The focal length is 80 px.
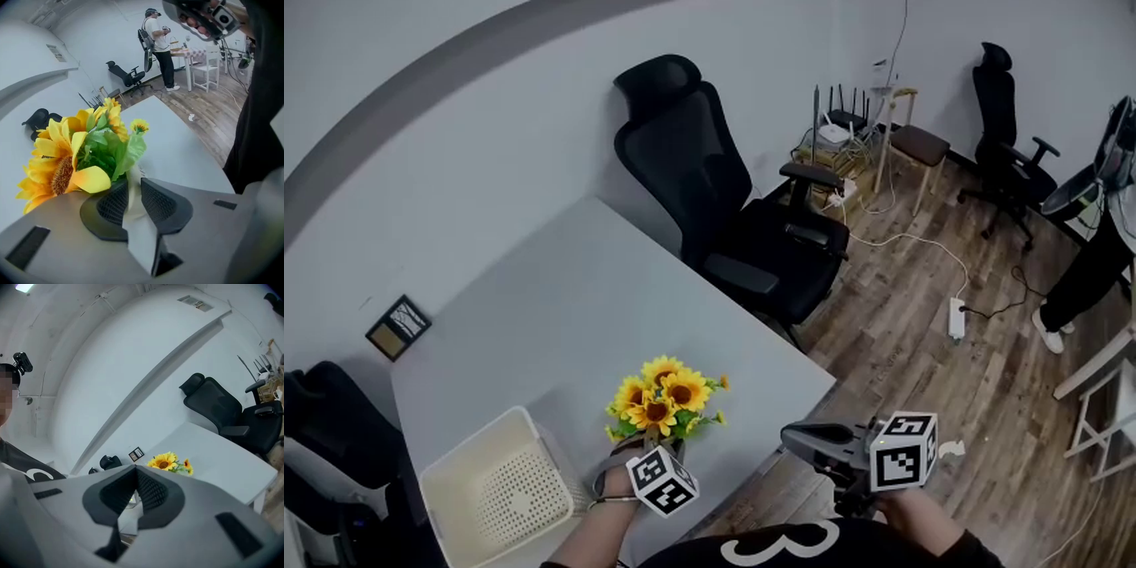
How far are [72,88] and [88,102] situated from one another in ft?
1.469

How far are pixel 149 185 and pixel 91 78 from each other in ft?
8.613

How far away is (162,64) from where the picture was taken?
1214 millimetres

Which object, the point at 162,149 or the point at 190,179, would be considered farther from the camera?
the point at 162,149

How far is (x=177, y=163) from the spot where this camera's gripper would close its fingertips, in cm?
7.7

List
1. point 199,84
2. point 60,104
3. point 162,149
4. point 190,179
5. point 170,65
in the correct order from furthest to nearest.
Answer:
point 199,84 > point 170,65 > point 60,104 > point 162,149 > point 190,179

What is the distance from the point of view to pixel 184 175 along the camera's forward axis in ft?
0.431

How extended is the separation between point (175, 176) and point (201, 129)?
103.7 cm

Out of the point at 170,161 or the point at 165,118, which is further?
the point at 165,118

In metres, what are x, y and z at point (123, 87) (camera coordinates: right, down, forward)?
(-0.492, -1.547, 2.089)

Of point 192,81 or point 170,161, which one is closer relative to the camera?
point 170,161

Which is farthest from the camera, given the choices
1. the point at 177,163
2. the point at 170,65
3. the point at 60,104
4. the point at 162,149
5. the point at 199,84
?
the point at 199,84

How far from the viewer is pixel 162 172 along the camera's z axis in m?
0.147

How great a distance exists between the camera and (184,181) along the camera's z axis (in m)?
0.126

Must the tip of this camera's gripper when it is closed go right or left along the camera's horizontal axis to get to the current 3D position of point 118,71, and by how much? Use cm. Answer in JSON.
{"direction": "left", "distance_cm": 52.1}

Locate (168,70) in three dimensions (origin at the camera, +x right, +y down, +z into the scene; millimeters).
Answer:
(527, -1324, 1234)

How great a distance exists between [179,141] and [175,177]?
0.235 ft

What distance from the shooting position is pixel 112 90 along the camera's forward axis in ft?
6.685

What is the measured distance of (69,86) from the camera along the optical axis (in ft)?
3.332

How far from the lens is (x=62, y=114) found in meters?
0.790

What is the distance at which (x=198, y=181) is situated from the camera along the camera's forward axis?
0.385ft

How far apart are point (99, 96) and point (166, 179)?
2422 mm

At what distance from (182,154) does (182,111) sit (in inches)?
48.99

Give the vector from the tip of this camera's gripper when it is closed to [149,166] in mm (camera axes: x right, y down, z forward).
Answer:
(18, -3, 51)

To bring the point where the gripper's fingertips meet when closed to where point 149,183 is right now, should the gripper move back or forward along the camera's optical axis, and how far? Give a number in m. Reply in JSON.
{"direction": "back", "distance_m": 0.023}

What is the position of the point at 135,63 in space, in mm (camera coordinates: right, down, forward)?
(-125, -2074, 1702)

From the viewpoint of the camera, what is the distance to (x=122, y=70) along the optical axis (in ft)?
5.332
